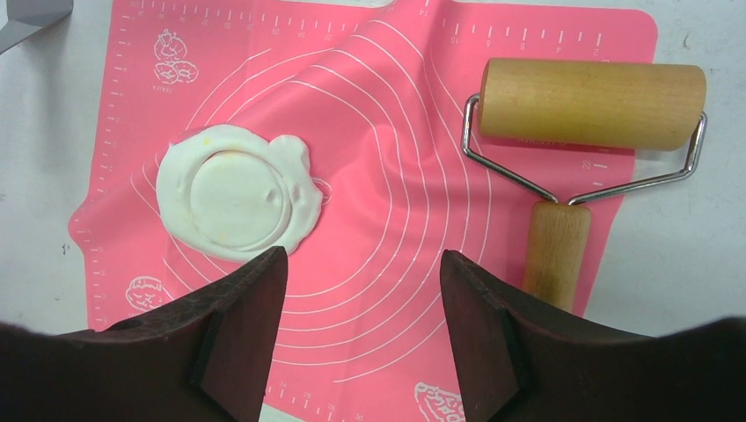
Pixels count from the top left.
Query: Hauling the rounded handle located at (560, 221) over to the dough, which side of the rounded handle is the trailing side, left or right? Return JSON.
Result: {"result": "right"}
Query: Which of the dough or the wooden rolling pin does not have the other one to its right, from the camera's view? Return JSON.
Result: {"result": "the wooden rolling pin"}
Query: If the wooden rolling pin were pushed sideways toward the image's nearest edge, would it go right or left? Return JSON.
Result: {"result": "right"}
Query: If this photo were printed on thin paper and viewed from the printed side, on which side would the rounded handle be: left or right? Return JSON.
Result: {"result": "right"}
